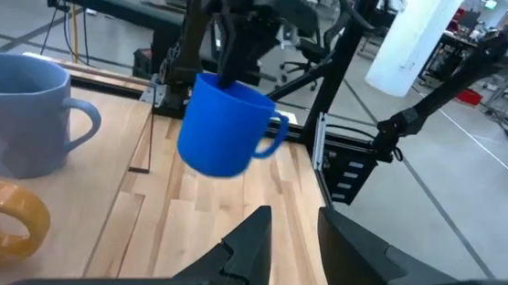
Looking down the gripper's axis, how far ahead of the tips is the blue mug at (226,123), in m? around 0.18 m
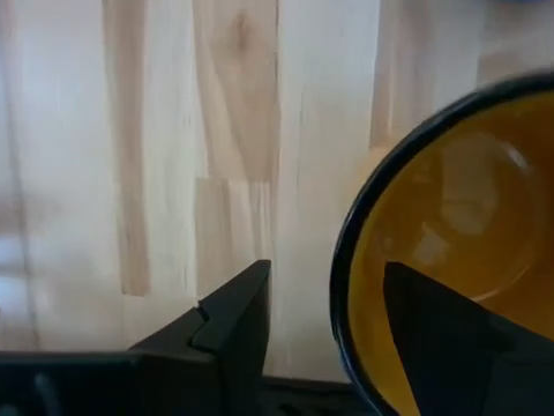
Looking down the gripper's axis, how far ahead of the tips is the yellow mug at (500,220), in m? around 0.07 m
